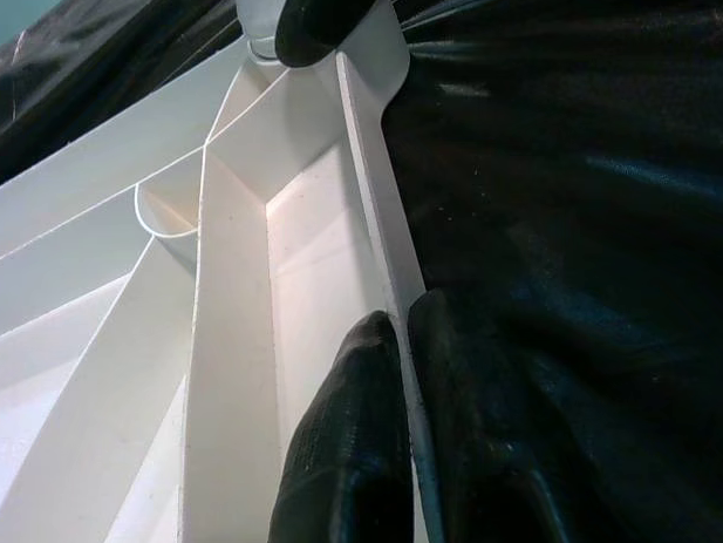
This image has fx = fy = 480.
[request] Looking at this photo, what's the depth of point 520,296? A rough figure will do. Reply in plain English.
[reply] Roughly 0.12 m from the viewpoint.
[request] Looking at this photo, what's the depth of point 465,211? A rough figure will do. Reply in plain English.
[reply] Roughly 0.15 m from the viewpoint.
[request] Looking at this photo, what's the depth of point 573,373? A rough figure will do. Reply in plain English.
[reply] Roughly 0.11 m from the viewpoint.
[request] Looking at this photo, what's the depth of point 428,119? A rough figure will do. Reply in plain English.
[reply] Roughly 0.17 m from the viewpoint.
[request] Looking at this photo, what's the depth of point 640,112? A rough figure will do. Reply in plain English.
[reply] Roughly 0.14 m from the viewpoint.
